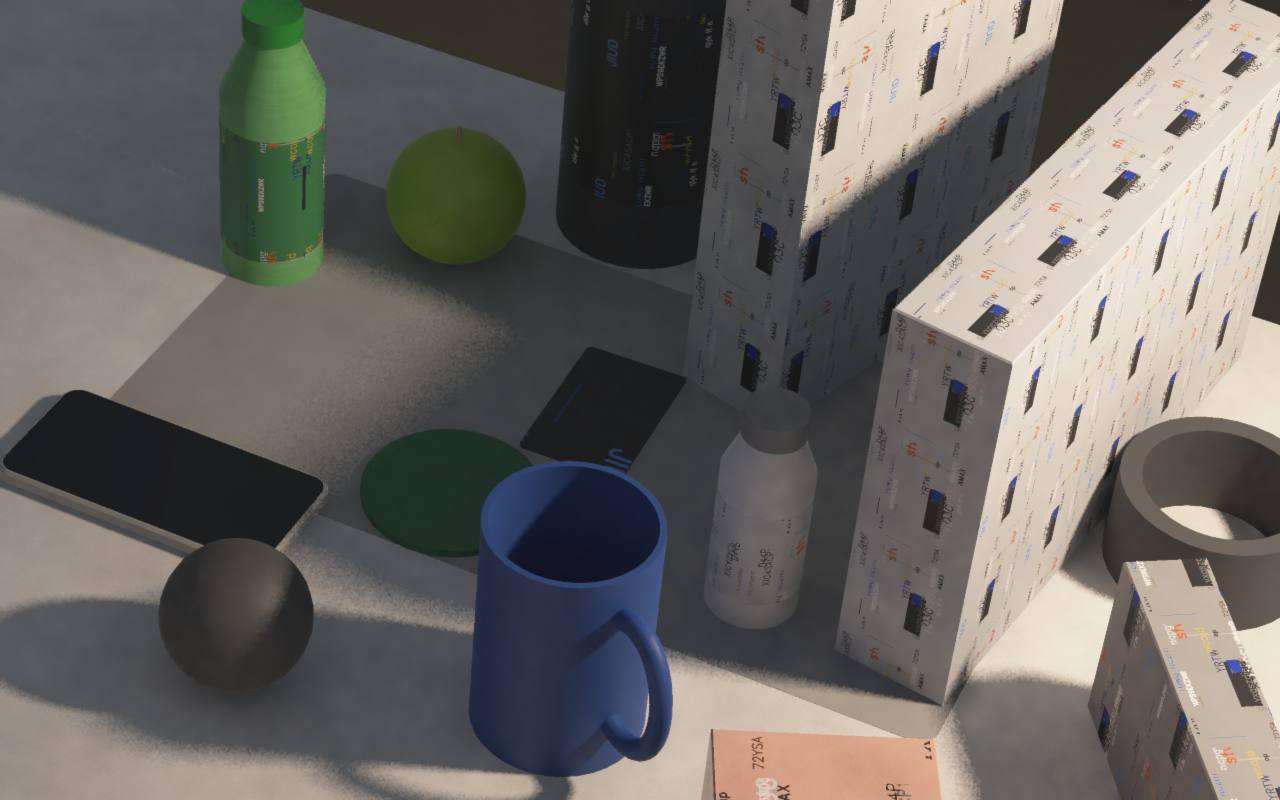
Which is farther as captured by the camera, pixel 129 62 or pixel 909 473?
pixel 129 62

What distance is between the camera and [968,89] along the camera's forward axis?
58.32 inches

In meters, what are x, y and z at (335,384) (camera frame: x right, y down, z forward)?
(-0.149, -0.008, 1.506)

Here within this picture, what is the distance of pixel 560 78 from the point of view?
3.028 meters

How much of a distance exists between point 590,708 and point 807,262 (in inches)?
10.38

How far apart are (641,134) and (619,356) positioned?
112 millimetres

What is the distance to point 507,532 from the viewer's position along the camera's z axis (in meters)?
1.313

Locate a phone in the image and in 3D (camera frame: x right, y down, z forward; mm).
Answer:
(159, 476), at (-224, 36, 1433)

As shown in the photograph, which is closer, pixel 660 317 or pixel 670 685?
pixel 670 685

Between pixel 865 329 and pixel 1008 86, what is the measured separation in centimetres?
13.8

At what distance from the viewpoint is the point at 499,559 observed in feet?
4.127

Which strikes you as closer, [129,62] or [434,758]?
[434,758]

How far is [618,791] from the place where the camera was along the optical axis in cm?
131.7

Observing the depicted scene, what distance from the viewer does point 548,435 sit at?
1.488 meters

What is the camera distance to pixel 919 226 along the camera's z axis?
4.968 feet

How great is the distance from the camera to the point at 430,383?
1512 mm

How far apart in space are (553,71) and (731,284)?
1.589 m

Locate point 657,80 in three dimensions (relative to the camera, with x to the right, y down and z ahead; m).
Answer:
(0.009, -0.158, 1.520)
